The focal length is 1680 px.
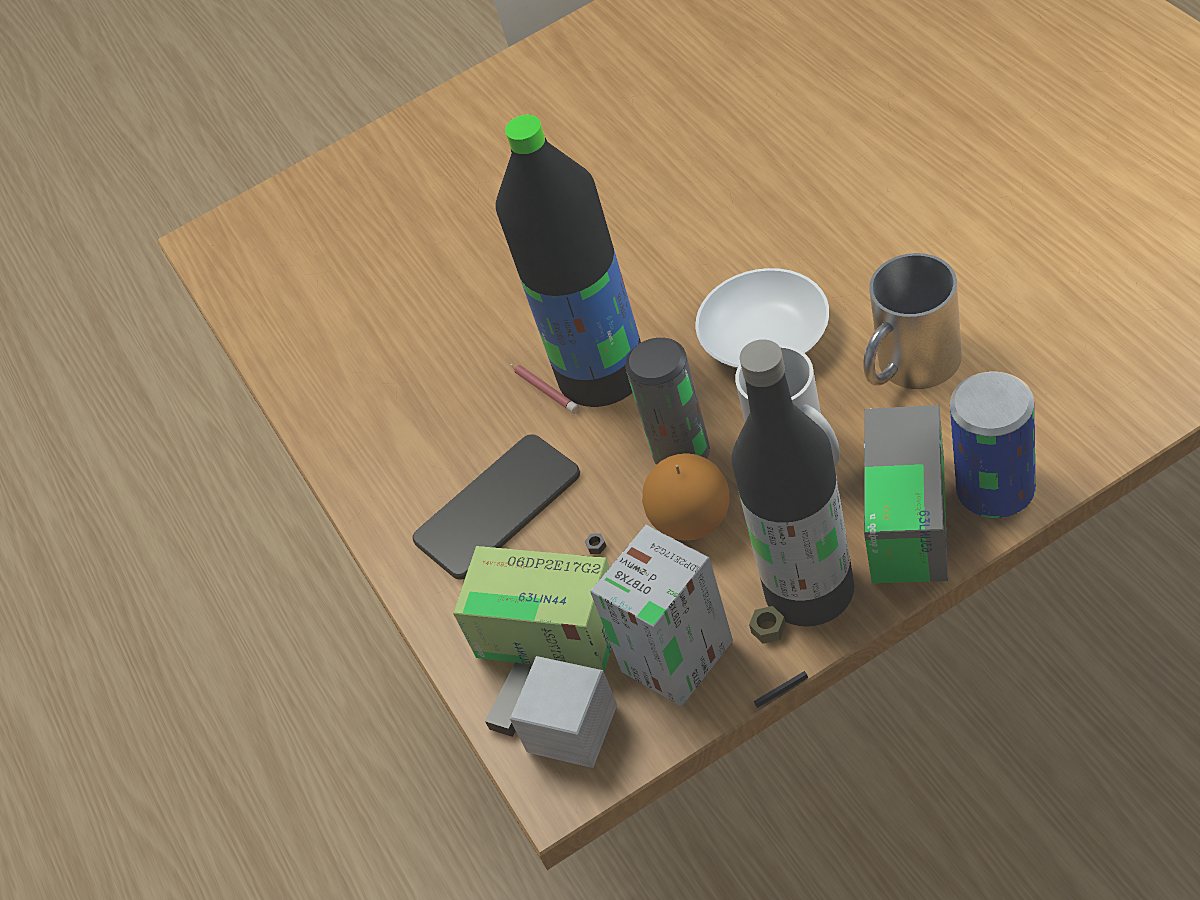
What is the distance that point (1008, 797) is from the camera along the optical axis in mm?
2225

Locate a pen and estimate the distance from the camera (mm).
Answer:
(545, 388), 1607 mm

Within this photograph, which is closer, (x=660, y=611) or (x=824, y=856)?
(x=660, y=611)

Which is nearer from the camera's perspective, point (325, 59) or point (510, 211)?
point (510, 211)

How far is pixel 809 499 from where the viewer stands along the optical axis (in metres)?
1.26

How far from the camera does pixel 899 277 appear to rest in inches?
59.45

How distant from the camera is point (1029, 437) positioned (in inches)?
53.15

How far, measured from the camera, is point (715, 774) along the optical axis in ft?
7.66

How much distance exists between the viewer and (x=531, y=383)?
1619 millimetres

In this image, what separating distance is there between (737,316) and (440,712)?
1.08 metres

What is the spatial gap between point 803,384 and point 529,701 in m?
0.37

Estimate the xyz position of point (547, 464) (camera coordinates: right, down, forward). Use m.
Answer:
(-0.048, 0.013, 1.549)

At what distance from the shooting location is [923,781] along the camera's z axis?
2264 millimetres

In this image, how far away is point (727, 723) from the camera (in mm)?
1355

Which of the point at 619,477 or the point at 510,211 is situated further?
the point at 619,477

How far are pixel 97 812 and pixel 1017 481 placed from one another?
1655mm

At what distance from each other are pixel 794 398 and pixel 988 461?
168 mm

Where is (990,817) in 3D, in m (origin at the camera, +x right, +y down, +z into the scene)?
(0.514, 0.483, 2.214)

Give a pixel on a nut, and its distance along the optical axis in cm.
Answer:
[595, 539], 149.1 cm
